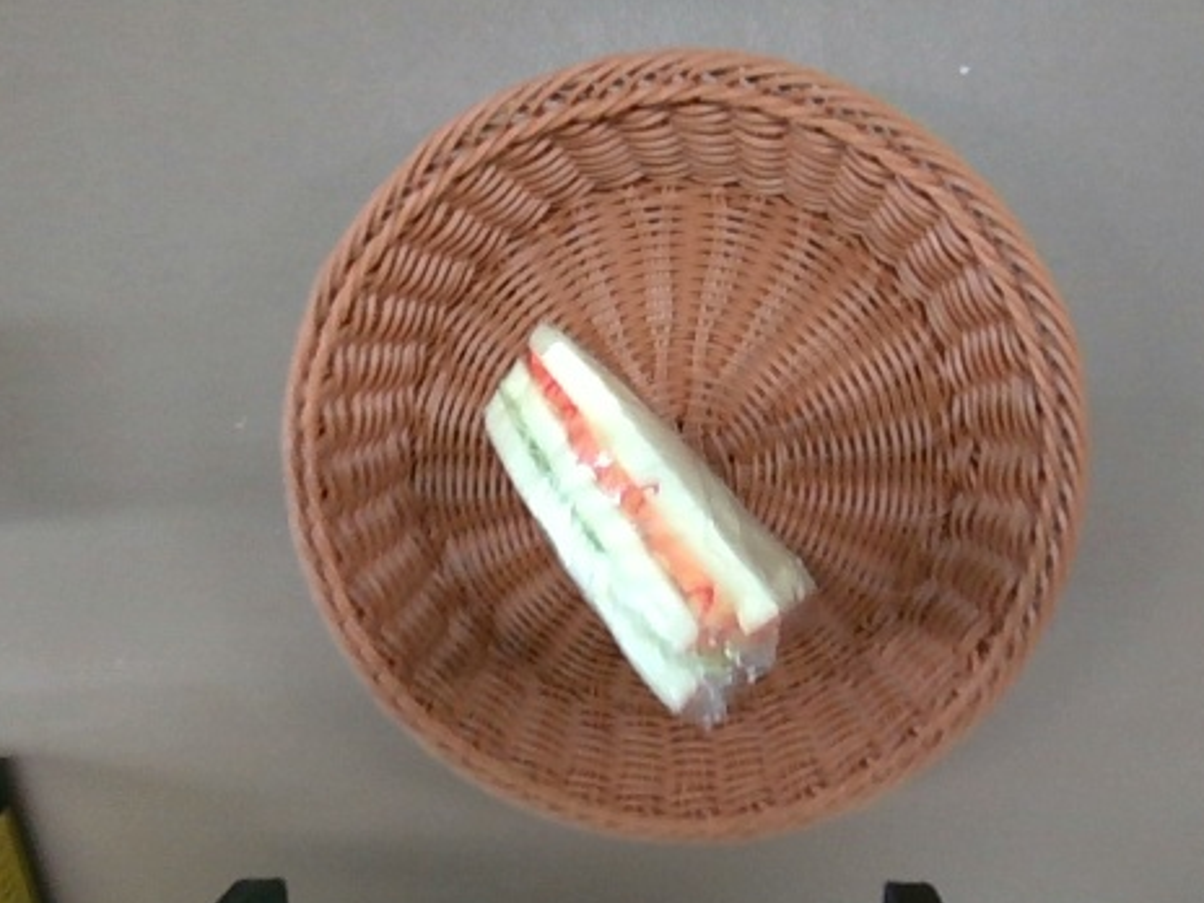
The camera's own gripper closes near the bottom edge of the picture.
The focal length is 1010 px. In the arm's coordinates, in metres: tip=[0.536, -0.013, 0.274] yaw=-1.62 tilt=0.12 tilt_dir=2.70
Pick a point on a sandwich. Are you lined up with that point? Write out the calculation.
Sandwich: at (642, 525)
Spot straight below the gripper: (649, 605)
Gap right in the picture ≈ -0.003 m
Gap up in the picture ≈ 0.022 m
Picture right, in the arm's axes = (cos(yaw), sin(yaw)) = (cos(-1.62), sin(-1.62)) = (-0.049, -0.999)
Picture up, in the arm's axes = (-sin(yaw), cos(yaw)) = (0.999, -0.049)
Move = gap right × picture right + gap up × picture up = -0.003 × (-0.049, -0.999) + 0.022 × (0.999, -0.049) = (0.022, 0.002) m
Goal = tip + move = (0.536, -0.013) + (0.022, 0.002) = (0.558, -0.011) m
Distance to move = √(0.022² + 0.002²) = 0.022 m
Lined up (within 0.02 m)? 0.022 ≥ 0.02, so no
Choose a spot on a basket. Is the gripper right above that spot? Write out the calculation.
Basket: at (922, 328)
Spot straight below the gripper: (649, 605)
Gap right in the picture ≈ 0.100 m
Gap up in the picture ≈ 0.079 m
Picture right, in the arm's axes = (cos(yaw), sin(yaw)) = (cos(-1.62), sin(-1.62)) = (-0.049, -0.999)
Picture up, in the arm's axes = (-sin(yaw), cos(yaw)) = (0.999, -0.049)
Move = gap right × picture right + gap up × picture up = 0.100 × (-0.049, -0.999) + 0.079 × (0.999, -0.049) = (0.074, -0.104) m
Goal = tip + move = (0.536, -0.013) + (0.074, -0.104) = (0.610, -0.117) m
Distance to move = √(0.074² + (-0.104)²) = 0.128 m
Lined up (within 0.02 m)? 0.128 ≥ 0.02, so no
